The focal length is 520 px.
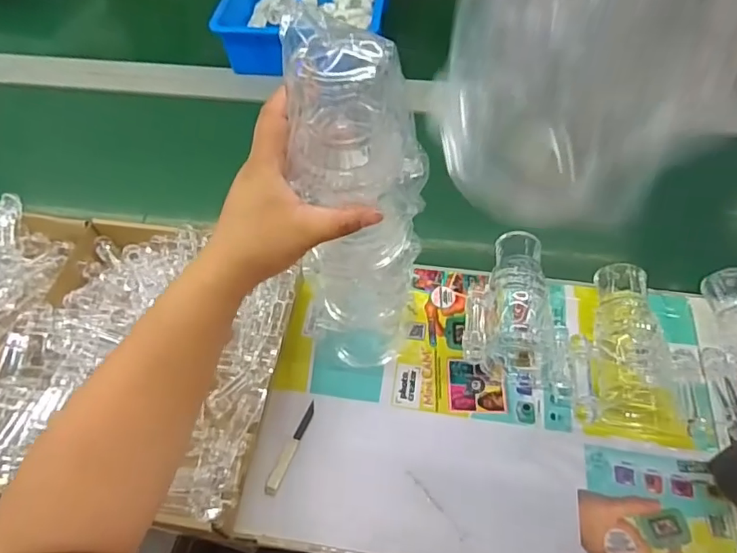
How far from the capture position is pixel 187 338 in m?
0.323

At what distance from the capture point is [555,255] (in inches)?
27.52

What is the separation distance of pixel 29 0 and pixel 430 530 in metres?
1.490

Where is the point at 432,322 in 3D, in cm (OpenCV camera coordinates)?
(7.6, 5.5, 61.6)

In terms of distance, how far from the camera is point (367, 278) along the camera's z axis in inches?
17.18

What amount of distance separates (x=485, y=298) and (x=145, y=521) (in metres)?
0.375

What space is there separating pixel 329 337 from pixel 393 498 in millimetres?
184

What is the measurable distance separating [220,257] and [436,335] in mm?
336

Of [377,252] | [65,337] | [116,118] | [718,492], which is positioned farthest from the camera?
[116,118]

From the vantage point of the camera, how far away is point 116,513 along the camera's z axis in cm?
33.3

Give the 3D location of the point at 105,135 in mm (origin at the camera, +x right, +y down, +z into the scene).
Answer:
(-511, -273, 1010)

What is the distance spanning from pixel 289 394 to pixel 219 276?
277 mm

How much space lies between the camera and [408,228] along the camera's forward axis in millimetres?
428

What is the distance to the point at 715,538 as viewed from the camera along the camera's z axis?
1.581 feet

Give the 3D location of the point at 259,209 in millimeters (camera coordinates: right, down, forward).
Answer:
(-70, -43, 336)

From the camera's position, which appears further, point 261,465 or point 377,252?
point 261,465

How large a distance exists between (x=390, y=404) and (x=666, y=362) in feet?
0.942

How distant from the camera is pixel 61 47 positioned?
1.375m

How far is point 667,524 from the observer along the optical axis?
0.492 meters

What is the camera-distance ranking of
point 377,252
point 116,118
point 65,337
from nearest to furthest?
point 377,252
point 65,337
point 116,118

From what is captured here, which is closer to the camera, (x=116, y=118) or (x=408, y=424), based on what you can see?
(x=408, y=424)

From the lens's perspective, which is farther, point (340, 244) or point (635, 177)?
point (340, 244)

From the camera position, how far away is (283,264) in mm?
344
